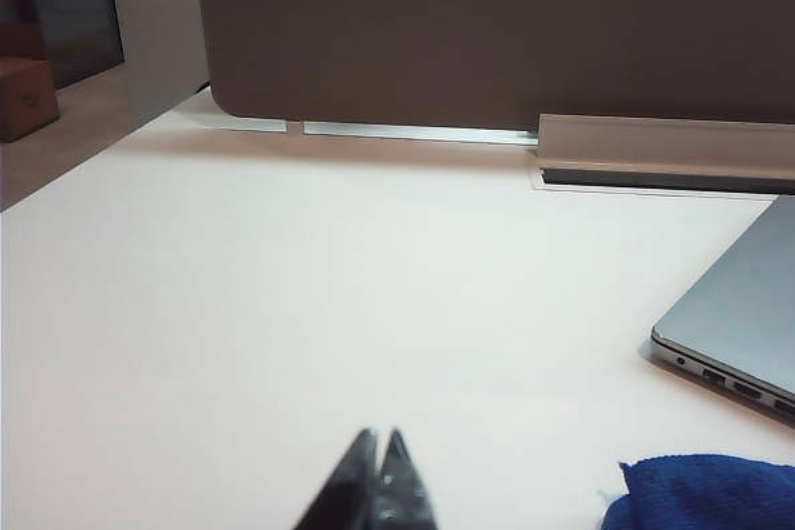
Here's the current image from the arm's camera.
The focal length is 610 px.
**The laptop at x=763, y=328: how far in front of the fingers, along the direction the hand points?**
Still 25.1 centimetres.

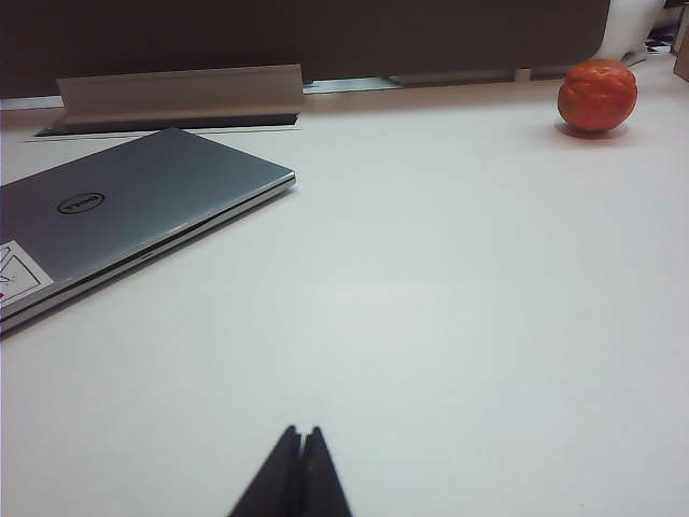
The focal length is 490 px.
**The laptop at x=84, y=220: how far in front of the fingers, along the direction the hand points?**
Still 30.7 centimetres.

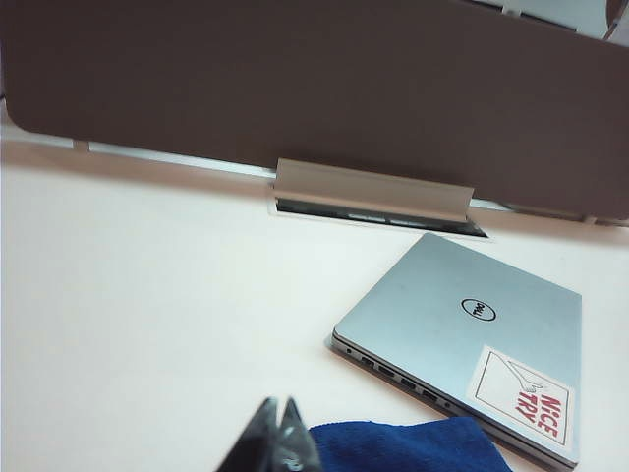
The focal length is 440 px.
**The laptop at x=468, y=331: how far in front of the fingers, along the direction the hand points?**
Still 30.8 centimetres.

